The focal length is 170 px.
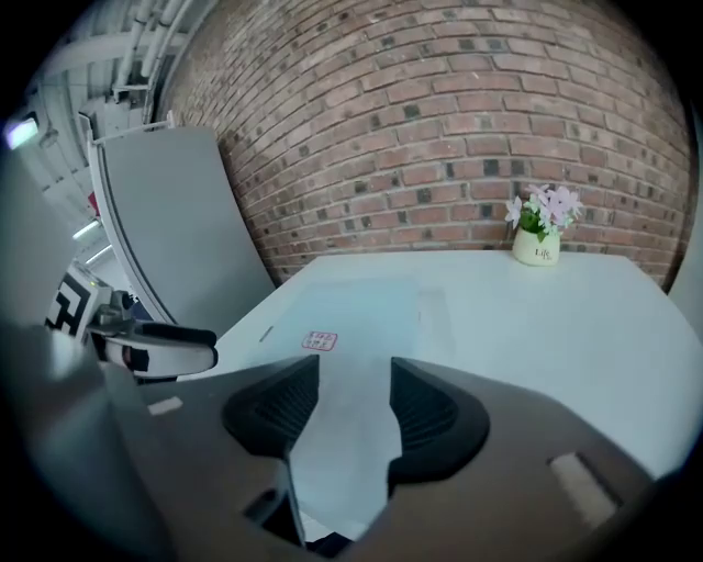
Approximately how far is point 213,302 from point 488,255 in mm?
987

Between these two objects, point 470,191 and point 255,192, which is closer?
point 470,191

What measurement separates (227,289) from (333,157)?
67.7cm

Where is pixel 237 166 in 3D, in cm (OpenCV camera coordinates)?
(-55.2, -52.9, 60.5)

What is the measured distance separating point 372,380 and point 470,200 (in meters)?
0.487

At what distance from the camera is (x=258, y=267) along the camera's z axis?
78.1cm

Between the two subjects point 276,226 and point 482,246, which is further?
point 276,226

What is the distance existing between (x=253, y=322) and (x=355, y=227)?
435 millimetres

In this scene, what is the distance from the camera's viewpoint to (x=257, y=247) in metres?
0.859

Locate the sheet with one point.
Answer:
[352,312]

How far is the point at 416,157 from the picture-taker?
1.225ft

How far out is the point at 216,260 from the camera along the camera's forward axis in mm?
583

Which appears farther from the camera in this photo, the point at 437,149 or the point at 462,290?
the point at 437,149

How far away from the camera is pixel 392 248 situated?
55.0 cm

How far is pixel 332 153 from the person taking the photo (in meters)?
0.448

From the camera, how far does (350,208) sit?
1.741 ft

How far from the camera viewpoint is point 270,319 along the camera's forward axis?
39.2 centimetres

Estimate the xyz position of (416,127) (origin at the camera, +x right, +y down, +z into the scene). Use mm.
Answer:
(164, -389, 329)
